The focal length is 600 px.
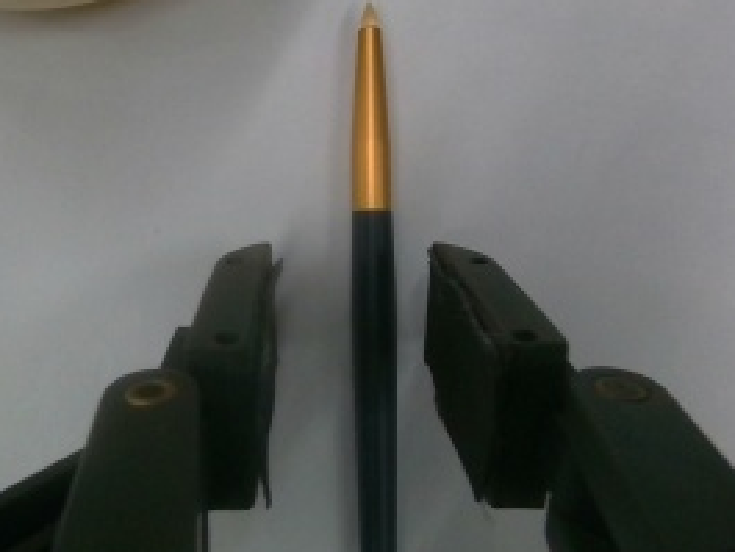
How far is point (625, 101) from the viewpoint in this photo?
124mm

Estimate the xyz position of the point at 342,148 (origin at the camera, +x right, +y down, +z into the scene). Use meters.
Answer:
(-0.005, -0.025, 0.117)

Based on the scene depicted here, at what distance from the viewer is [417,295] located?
0.119 meters

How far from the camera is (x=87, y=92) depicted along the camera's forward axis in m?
0.111

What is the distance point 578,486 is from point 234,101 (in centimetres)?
8.8

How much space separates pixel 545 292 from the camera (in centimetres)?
12.2

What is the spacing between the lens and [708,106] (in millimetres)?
127

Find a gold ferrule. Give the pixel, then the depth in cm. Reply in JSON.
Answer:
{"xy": [373, 173], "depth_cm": 11.4}

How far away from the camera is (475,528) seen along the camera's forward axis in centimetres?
12.0

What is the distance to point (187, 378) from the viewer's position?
6.9 centimetres

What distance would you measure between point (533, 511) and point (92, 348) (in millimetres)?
90

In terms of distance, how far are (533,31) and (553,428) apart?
0.082 m

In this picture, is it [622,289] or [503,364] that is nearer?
[503,364]

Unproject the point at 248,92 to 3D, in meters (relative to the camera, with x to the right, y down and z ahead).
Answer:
(-0.023, -0.036, 0.115)

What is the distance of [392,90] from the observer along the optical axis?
0.118 metres

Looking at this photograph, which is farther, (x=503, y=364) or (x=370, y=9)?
(x=370, y=9)

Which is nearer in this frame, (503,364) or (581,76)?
(503,364)

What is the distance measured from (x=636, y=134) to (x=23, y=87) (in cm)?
12.1
